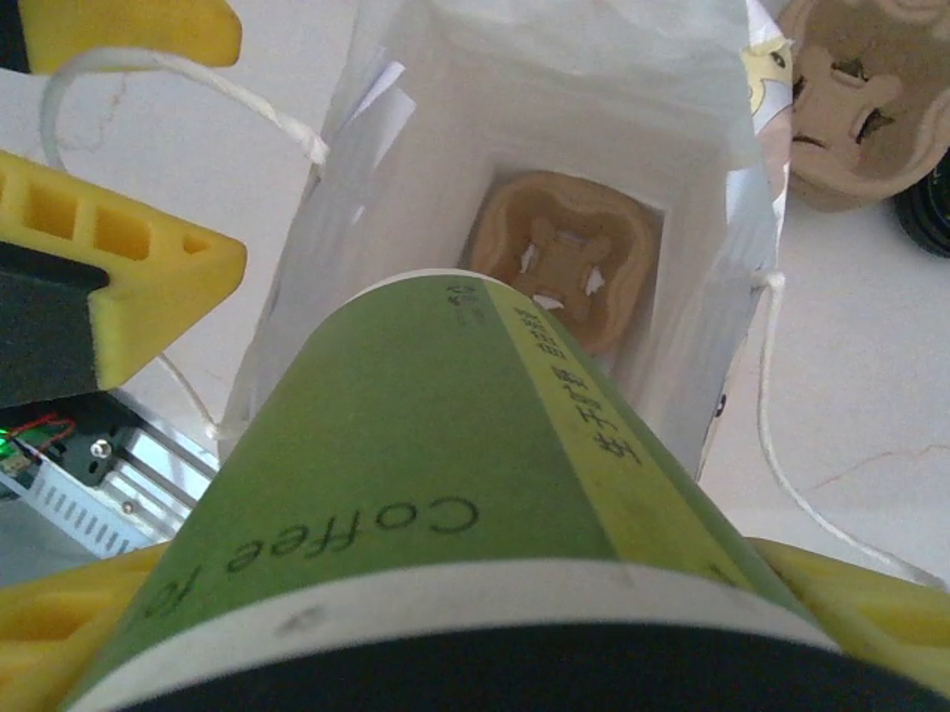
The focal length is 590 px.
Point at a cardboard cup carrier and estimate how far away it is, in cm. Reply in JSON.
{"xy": [563, 260], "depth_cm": 37.9}
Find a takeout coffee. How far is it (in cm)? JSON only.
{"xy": [432, 491], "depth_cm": 5.5}
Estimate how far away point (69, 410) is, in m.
0.454
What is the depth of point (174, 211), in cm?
44.9
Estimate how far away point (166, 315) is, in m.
0.120
